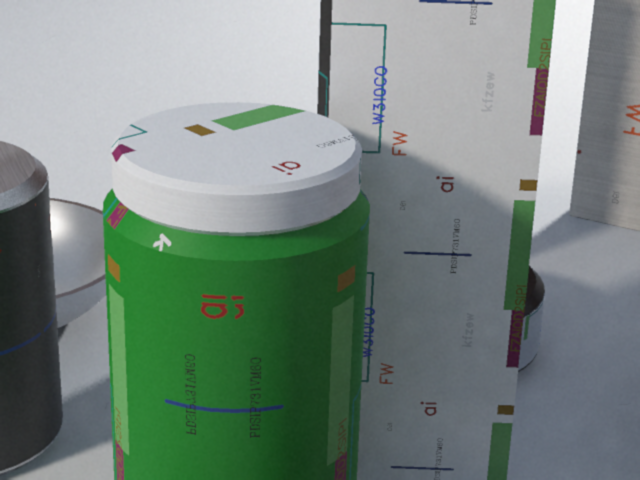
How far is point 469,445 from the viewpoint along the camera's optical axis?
0.475 metres

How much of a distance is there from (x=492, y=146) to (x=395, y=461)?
124 mm

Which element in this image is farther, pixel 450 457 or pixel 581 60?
pixel 581 60

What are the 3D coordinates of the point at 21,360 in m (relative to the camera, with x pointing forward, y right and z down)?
(0.473, -0.106, 0.043)

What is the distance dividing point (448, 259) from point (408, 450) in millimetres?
77

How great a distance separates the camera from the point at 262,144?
38.7cm

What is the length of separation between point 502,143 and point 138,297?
13.0cm

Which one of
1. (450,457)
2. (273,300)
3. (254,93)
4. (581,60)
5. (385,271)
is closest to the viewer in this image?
(273,300)

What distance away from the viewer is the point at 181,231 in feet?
1.203

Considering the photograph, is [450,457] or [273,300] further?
[450,457]

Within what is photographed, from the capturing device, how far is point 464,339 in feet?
1.500

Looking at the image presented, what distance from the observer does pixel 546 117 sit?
87.1cm

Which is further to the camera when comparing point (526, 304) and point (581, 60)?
point (581, 60)

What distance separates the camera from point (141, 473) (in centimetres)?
40.4

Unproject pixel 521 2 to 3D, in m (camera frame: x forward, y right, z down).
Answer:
(0.408, 0.062, -0.073)

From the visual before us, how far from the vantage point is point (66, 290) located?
0.617 metres

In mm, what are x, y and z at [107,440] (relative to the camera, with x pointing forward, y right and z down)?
(512, -82, 77)

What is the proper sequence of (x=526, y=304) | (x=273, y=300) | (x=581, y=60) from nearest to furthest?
(x=273, y=300), (x=526, y=304), (x=581, y=60)

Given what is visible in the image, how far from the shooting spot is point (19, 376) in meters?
0.474

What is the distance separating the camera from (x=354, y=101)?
1.387 ft

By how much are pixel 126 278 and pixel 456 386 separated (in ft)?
0.458

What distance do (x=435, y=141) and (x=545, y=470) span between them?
148 millimetres

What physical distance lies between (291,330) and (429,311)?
0.090 m
